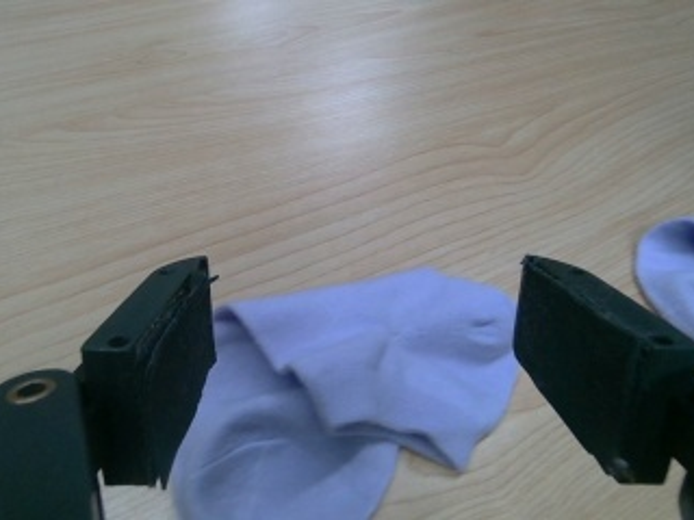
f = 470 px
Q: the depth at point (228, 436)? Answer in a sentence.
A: Looking through the camera, point (228, 436) is about 15.1 centimetres away.
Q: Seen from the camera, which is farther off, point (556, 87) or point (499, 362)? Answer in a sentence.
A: Of point (556, 87) and point (499, 362), the more distant from the viewpoint is point (556, 87).
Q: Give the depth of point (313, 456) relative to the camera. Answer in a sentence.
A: From the lens, point (313, 456) is about 16.0 centimetres away.
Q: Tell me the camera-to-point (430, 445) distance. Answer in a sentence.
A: From the lens, point (430, 445) is about 16.5 centimetres away.
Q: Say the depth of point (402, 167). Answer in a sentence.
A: From the viewpoint of this photo, point (402, 167) is 25.8 centimetres away.
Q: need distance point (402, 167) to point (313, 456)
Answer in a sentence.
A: A straight line from point (402, 167) to point (313, 456) would be 15.8 centimetres long.
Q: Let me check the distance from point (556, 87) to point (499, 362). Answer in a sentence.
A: In the real scene, point (556, 87) and point (499, 362) are separated by 21.9 centimetres, point to point.
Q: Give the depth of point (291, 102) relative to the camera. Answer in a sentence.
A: The camera is separated from point (291, 102) by 28.3 centimetres.
